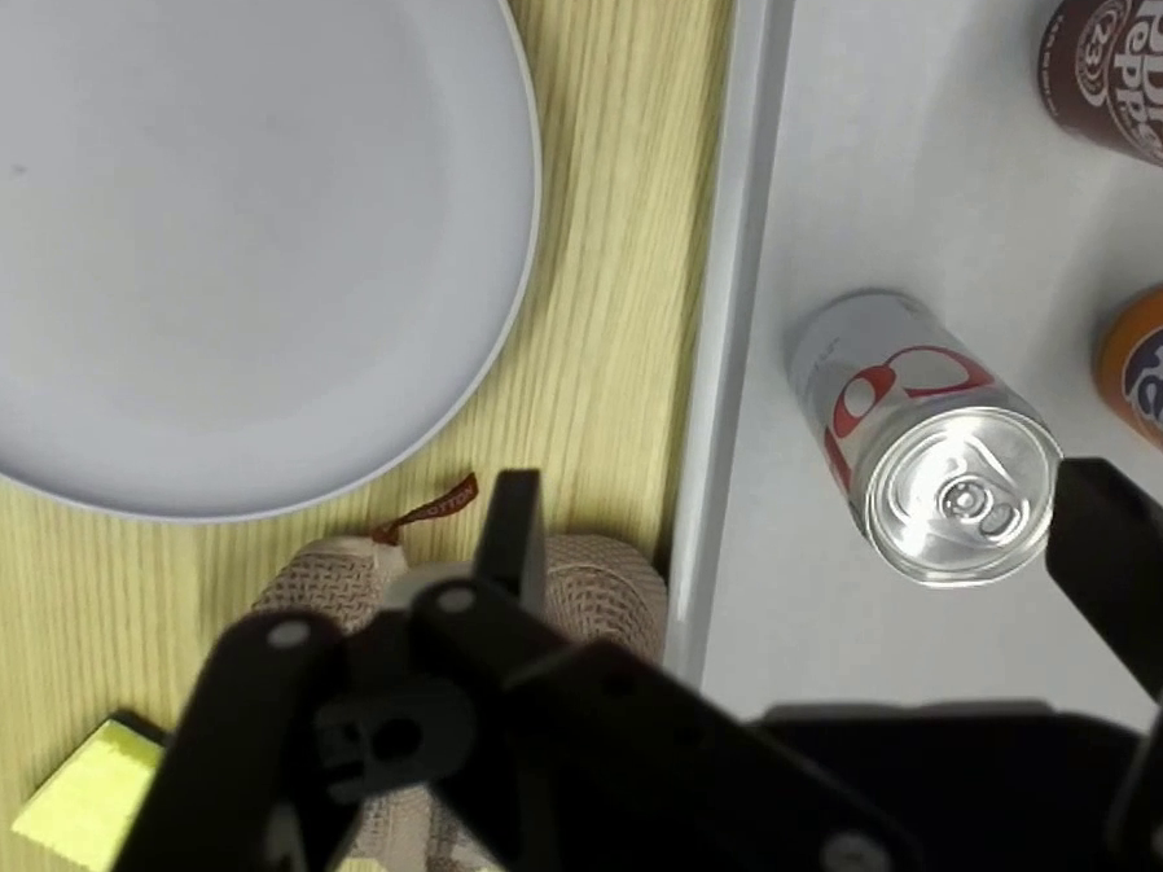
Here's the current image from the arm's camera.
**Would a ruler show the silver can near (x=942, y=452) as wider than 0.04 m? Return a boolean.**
true

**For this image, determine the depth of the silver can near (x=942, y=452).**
0.243 m

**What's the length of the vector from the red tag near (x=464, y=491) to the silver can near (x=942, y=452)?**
0.185 m

